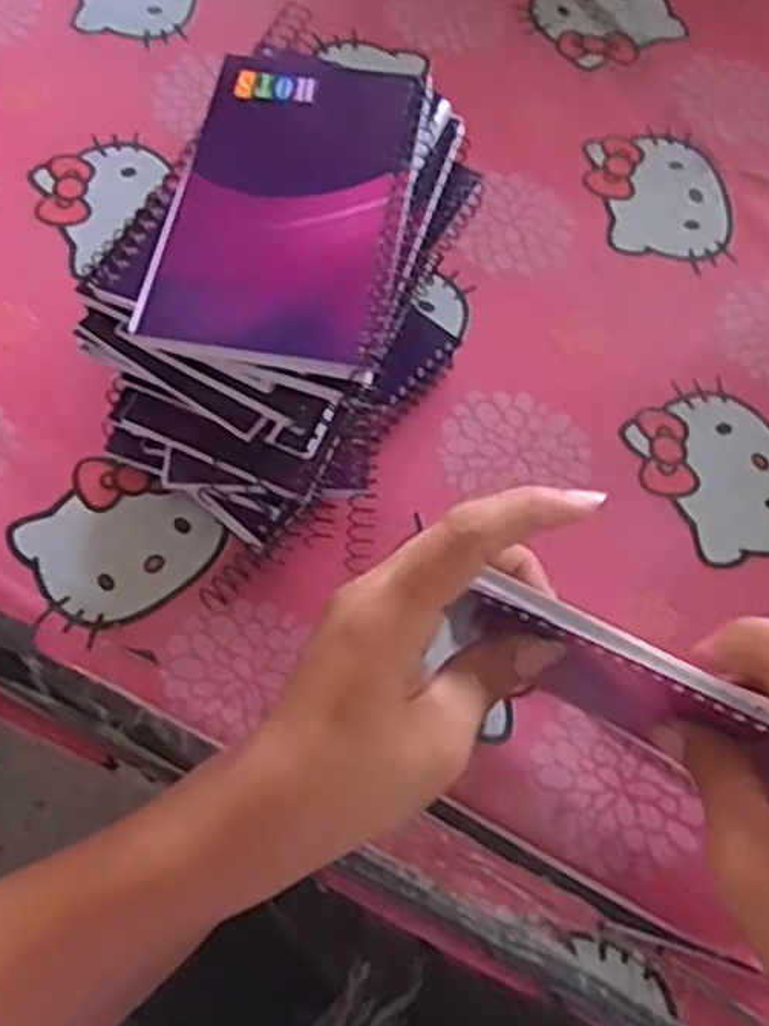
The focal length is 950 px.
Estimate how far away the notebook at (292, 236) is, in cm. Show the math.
Opposite edges: (311, 57), (252, 365)
Physical size ~ 11.1 cm
Size in the image = sqrt((311 - 252)**2 + (365 - 57)**2) = 314 px
Depth = focal length * physical size / size in the image = 950 * 11.1 / 314 = 33.6 cm
